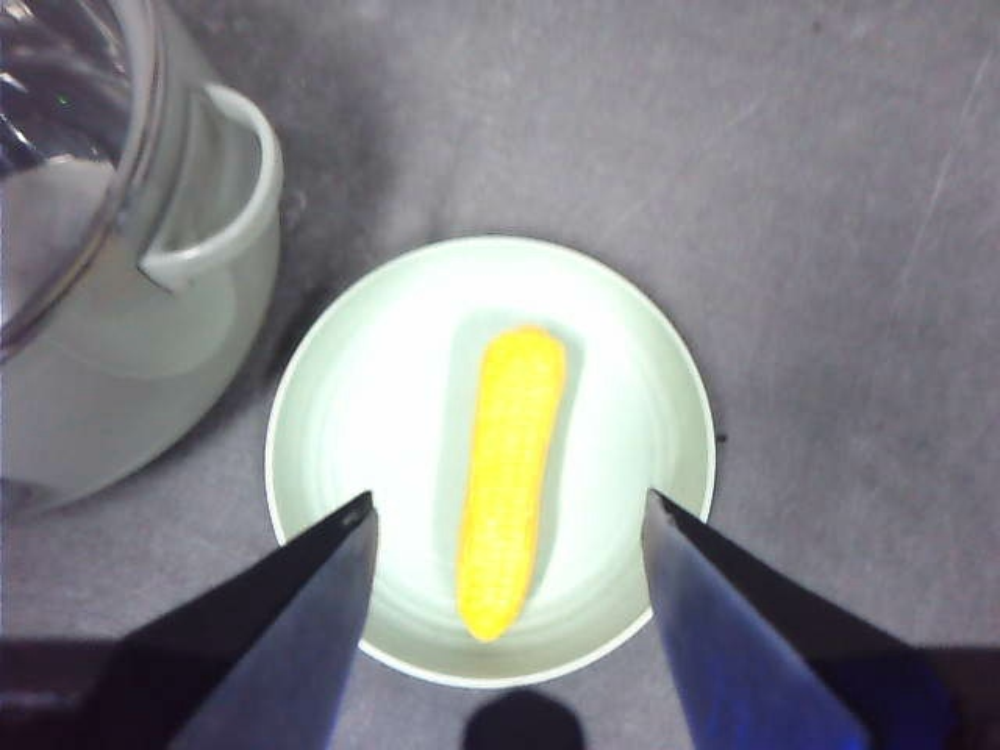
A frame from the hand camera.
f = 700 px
With x increasing toward the image's left edge, which of the steamer side handle or the corn has the larger x?
the steamer side handle
Where should a text box go to avoid covering the plate @ x=344, y=422, left or right?
right
Reading the picture as a north-up map, is the corn further south than the steamer side handle?
yes
If the robot visits the corn first and then the steamer side handle, which way does it travel between them, left or right?
left
